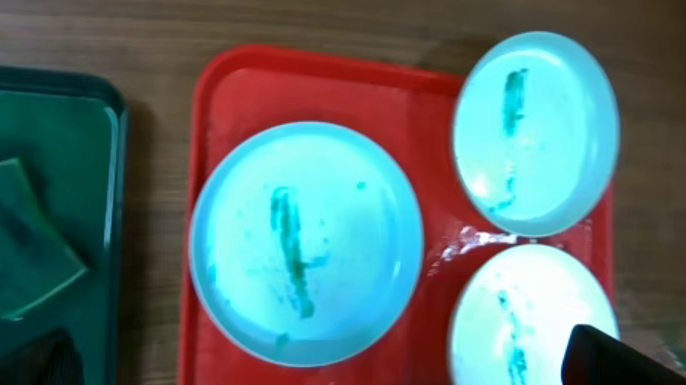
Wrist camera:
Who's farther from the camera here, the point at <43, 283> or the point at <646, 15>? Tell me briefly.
Farther: the point at <646, 15>

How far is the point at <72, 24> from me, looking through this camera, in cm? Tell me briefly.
Roughly 33.0 centimetres from the viewpoint.

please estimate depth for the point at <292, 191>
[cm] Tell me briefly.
Estimated at 37.9 centimetres.

